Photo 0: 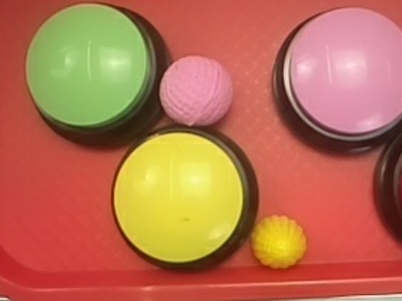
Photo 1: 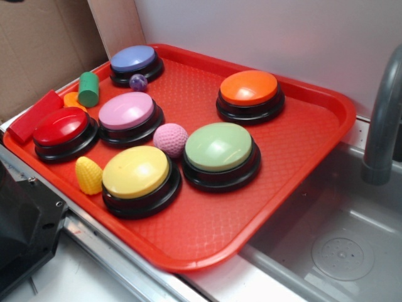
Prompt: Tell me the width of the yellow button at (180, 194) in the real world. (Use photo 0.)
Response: 7.1 cm

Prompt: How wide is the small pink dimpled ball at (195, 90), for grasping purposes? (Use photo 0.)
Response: It's about 4.0 cm across.

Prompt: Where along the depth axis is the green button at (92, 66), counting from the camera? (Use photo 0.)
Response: About 25.6 cm from the camera.

